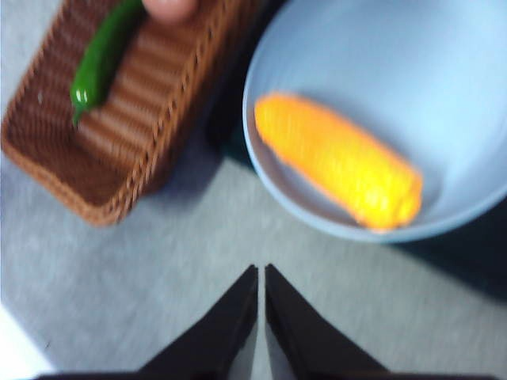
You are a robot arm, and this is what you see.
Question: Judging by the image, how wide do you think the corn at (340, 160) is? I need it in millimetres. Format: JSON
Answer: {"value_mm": 47}

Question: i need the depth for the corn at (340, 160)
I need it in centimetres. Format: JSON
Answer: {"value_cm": 22}

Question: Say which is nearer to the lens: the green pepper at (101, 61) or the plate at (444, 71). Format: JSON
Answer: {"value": "plate"}

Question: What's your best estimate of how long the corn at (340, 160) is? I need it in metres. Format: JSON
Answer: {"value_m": 0.14}

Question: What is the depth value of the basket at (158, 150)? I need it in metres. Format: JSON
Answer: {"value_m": 0.26}

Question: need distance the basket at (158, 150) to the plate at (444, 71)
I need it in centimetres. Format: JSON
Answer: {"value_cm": 21}

